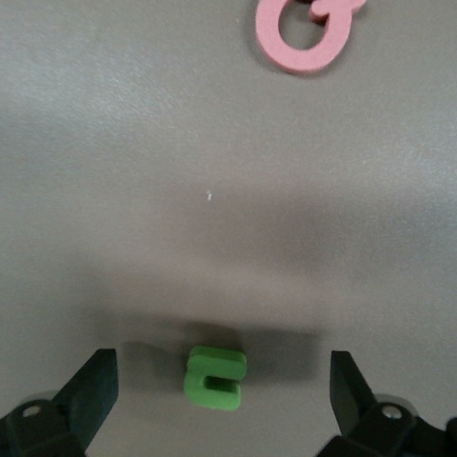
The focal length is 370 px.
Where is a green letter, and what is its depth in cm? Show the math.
Pixel: (216, 376)
Opposite edges: (209, 408), (219, 348)
Size in pixels = sqrt((219 - 209)**2 + (408 - 348)**2) = 61 px
True size ~ 2.5 cm
Depth = focal length * true size / size in pixels = 370 * 2.5 / 61 = 15.2 cm
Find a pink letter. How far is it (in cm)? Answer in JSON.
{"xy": [306, 33], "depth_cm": 13.4}
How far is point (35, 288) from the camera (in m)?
0.15
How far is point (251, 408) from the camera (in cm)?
16.2
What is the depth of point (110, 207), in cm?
14.5
